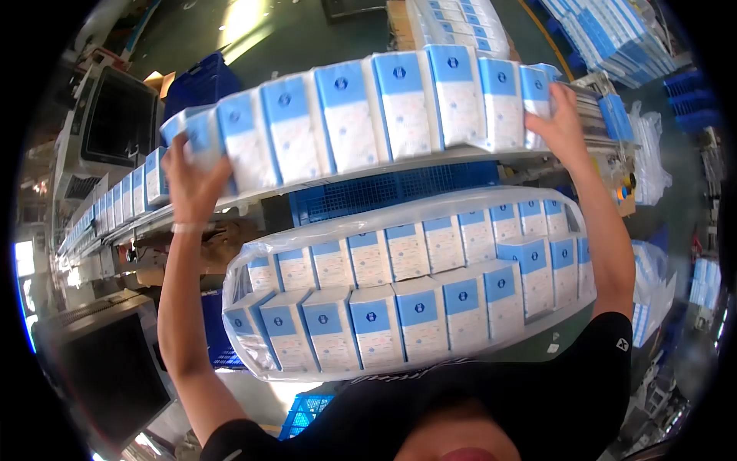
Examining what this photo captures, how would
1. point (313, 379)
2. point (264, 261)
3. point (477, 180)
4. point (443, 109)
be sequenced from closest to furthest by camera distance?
point (443, 109) → point (313, 379) → point (264, 261) → point (477, 180)

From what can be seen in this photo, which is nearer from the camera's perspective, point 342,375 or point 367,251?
point 342,375

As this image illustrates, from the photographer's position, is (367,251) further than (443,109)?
Yes

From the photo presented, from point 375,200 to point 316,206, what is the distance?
21.3 centimetres

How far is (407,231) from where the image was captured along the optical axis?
15.50 inches

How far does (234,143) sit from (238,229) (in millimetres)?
704

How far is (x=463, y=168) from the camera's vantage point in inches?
31.96

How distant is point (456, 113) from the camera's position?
229 mm

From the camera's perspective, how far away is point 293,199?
808 mm

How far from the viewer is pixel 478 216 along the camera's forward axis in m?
0.393

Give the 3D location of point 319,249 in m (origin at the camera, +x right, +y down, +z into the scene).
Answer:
(-0.098, 0.029, 0.393)

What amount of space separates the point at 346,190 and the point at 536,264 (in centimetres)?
65.7

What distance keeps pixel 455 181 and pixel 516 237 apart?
0.477 meters

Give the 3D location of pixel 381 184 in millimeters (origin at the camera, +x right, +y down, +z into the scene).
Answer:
(17, -170, 825)

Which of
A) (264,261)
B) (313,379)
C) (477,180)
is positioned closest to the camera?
(313,379)

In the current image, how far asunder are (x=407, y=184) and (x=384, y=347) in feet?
2.056

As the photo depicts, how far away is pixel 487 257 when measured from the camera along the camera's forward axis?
1.283 ft

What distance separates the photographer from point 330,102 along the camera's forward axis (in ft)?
0.702

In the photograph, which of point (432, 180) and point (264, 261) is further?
point (432, 180)

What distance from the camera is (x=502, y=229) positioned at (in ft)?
1.281

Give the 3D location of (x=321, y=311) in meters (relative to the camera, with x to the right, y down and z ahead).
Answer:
(-0.076, 0.108, 0.306)

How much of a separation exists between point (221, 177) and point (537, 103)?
412 mm

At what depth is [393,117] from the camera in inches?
8.91
